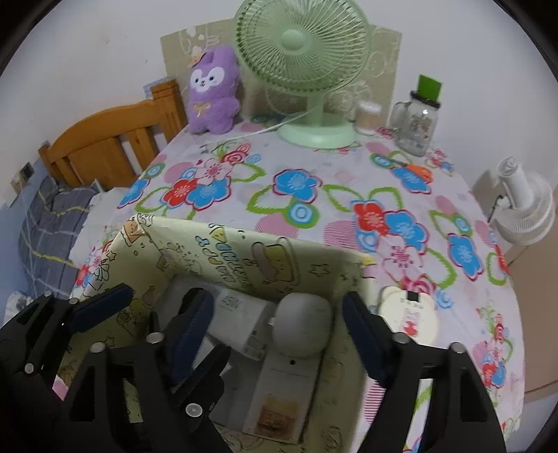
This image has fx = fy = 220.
Of the spot at 315,413 and the spot at 213,151, the camera is farther from the spot at 213,151.
From the viewpoint of this photo, the spot at 251,131 is 17.3 in away.
As the crow flies, the spot at 213,151 to the spot at 251,131 is 4.2 in.
From the viewpoint of this photo, the spot at 176,255 is 6.9 in away.
